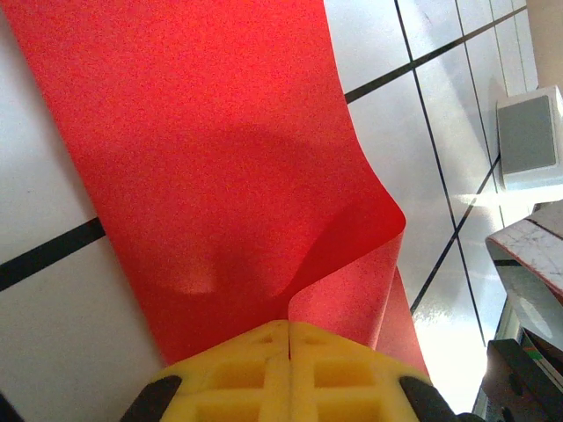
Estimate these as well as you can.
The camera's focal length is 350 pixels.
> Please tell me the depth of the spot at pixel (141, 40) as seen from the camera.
0.077 m, roughly.
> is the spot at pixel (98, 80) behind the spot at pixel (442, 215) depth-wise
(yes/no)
no
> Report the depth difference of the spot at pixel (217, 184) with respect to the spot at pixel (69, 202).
The gap is 0.021 m.
